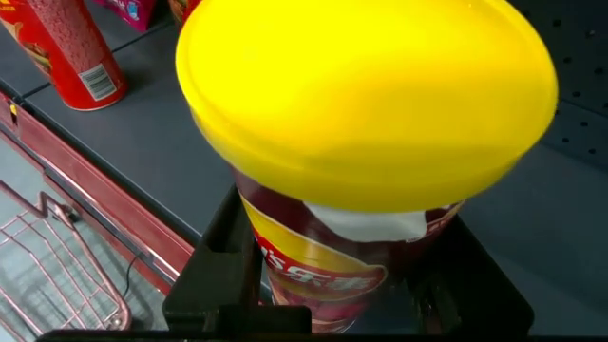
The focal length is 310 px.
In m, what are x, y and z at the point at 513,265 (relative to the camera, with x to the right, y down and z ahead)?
(0.169, 0.075, 0.255)

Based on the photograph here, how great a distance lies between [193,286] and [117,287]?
4.188 ft

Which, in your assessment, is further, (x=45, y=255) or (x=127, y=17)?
(x=45, y=255)

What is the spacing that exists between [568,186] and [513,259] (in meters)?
0.112

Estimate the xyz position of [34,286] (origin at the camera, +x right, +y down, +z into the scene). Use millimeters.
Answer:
(-954, 400, 1104)

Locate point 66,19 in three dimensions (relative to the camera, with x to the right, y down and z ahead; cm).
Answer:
(-20.0, -12.9, 26.1)

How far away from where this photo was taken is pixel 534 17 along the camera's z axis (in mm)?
283

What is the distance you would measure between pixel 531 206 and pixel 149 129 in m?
0.374

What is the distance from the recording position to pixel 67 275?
112.2cm

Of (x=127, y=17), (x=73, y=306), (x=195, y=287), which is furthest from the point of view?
(x=73, y=306)

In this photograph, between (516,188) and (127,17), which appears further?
(127,17)

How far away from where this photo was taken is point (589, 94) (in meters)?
0.291

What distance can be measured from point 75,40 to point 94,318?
1105 mm

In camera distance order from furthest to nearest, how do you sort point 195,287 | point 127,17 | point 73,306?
1. point 73,306
2. point 127,17
3. point 195,287

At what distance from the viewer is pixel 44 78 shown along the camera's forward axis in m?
0.361

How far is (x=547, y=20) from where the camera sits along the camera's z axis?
0.280 metres

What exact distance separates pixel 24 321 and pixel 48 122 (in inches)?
42.31

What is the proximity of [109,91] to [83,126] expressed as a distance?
45 mm

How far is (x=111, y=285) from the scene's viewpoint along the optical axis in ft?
3.495

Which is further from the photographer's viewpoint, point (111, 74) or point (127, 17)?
point (127, 17)

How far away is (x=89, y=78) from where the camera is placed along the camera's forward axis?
0.303 meters

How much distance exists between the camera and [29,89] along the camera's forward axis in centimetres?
34.7

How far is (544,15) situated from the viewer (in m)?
0.280
